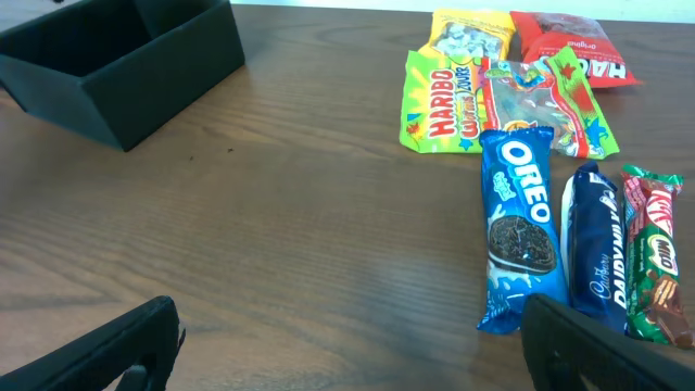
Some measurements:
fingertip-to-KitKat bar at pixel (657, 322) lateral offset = 7 inches right
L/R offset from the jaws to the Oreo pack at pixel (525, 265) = 4 inches right
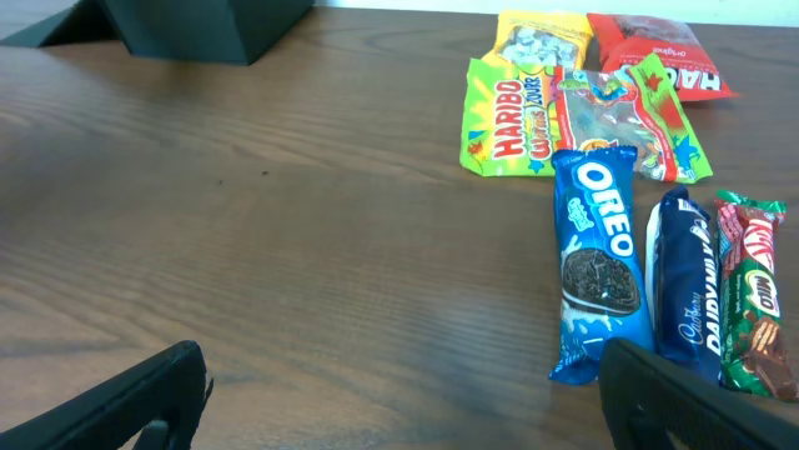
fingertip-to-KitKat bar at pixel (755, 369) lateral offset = 7 inches right
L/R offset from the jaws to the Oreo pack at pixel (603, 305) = 4 inches right
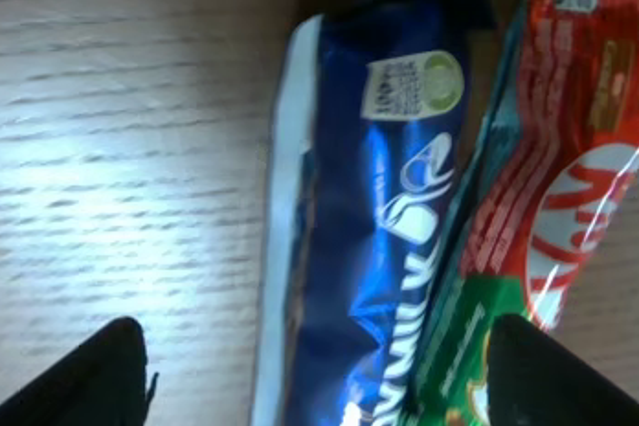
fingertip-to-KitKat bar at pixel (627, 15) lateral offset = 2 inches right
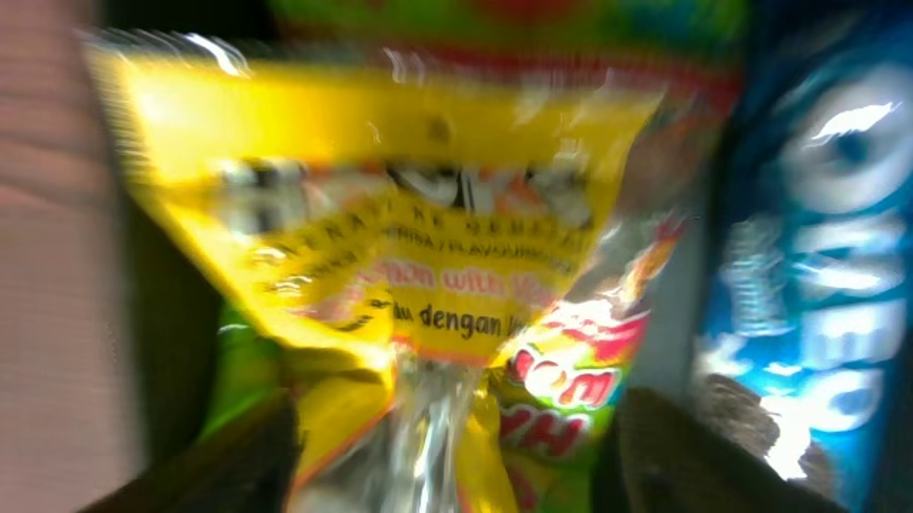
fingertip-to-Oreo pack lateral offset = 4 inches right
